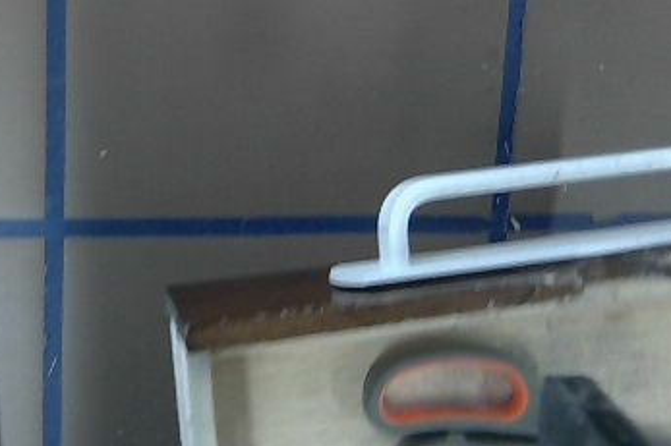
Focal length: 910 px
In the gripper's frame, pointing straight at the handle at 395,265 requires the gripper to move down.
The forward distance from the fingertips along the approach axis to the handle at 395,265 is 6.8 in.
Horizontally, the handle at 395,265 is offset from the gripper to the right.
